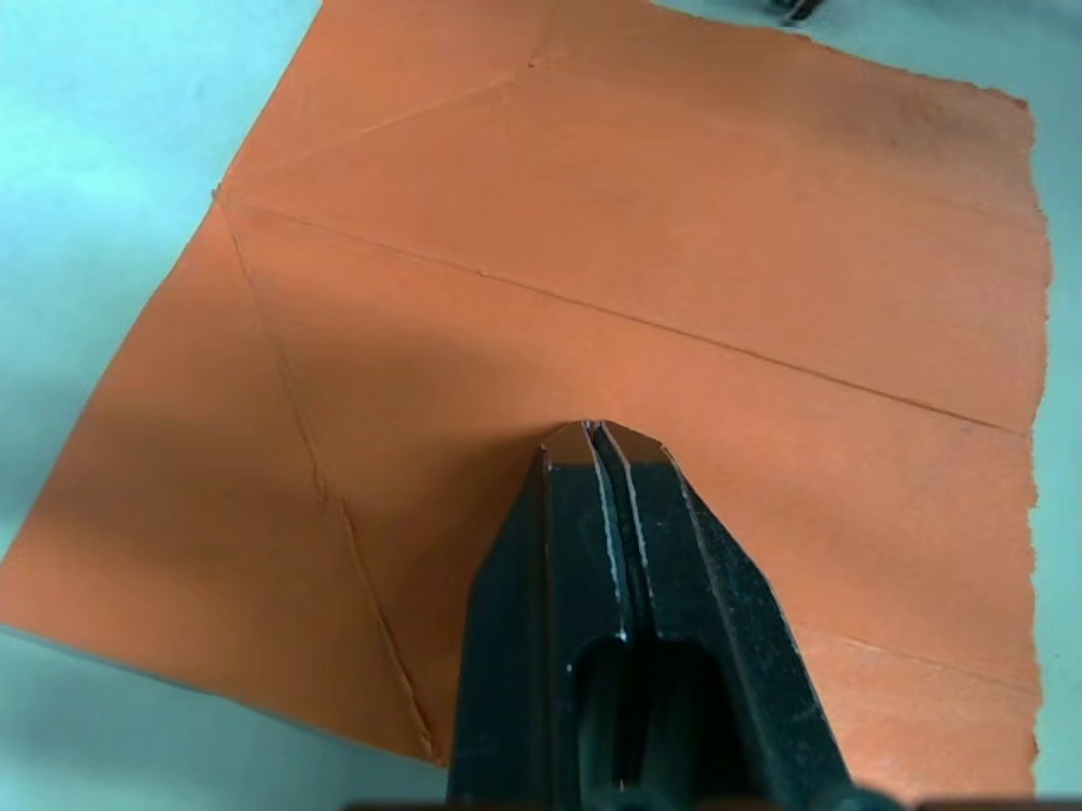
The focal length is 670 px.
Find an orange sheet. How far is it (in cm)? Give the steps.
Pixel: (501, 220)
Edge pixels: (125, 347), (1030, 419)
Apparent size = √((1030 − 125)² + (419 − 347)²) = 908 px
Physical size ≈ 14.6 cm
Depth = focal length × physical size / apparent size = 670 × 14.6 / 908 = 10.8 cm
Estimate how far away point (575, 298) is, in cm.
10.8
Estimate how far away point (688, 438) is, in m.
0.102
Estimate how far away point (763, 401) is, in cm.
10.3
